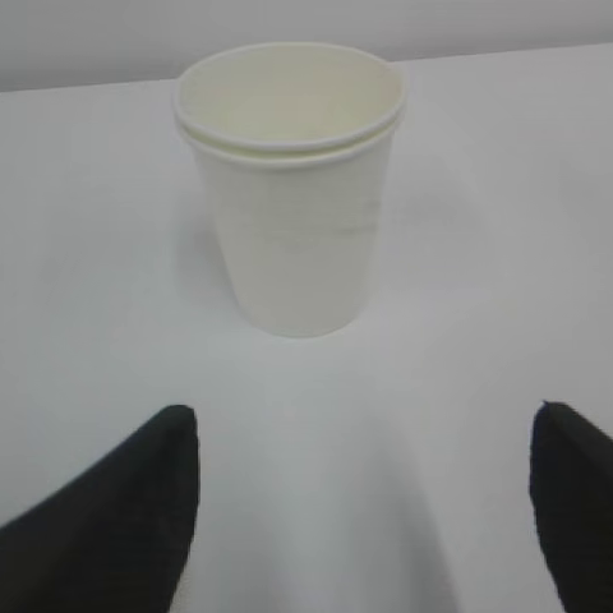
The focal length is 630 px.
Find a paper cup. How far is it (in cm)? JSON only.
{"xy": [289, 192], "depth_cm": 18.9}
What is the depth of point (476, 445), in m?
0.200
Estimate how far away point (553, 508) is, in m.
0.103
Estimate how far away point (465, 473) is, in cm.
19.3
